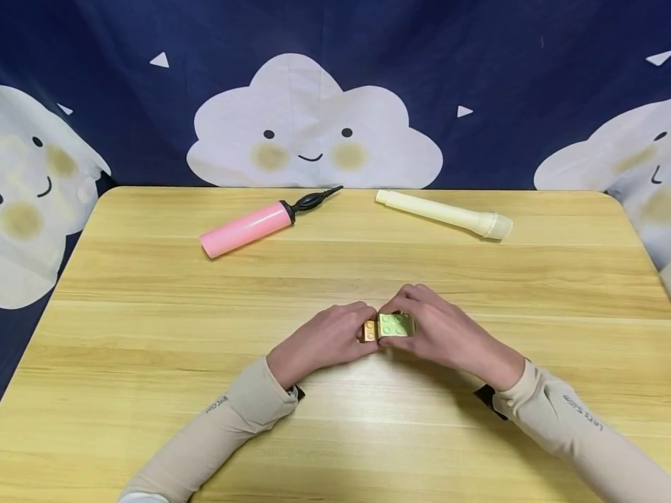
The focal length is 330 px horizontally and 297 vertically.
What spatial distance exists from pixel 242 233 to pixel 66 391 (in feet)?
1.193

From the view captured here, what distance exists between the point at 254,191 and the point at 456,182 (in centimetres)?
39.1

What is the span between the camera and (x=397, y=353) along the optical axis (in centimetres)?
49.2

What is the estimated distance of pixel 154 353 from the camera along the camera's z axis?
1.589ft

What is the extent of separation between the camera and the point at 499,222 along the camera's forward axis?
56.0 cm

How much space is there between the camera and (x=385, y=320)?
1.408ft

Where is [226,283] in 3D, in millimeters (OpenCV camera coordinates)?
(-185, 60, 544)

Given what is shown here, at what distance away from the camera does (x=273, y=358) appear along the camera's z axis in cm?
39.7

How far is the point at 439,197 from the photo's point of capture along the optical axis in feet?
2.125

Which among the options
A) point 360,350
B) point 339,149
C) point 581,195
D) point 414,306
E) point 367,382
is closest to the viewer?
point 414,306

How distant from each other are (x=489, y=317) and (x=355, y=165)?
363mm

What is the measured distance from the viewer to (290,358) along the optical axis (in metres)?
0.392

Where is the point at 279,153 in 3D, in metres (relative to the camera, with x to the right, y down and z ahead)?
(-0.101, -0.197, 0.586)

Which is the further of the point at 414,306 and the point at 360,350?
the point at 360,350

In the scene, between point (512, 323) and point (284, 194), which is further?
point (284, 194)

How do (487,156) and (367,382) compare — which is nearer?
(367,382)

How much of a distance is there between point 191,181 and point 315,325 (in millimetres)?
430

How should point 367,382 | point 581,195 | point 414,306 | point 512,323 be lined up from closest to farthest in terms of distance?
point 414,306
point 367,382
point 512,323
point 581,195

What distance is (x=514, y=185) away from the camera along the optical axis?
648 mm

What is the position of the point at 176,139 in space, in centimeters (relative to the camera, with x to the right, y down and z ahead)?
(-27.0, -21.1, 53.6)

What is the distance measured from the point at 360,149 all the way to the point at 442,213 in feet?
0.637

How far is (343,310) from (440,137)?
1.204 feet

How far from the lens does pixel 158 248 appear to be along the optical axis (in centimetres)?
55.7
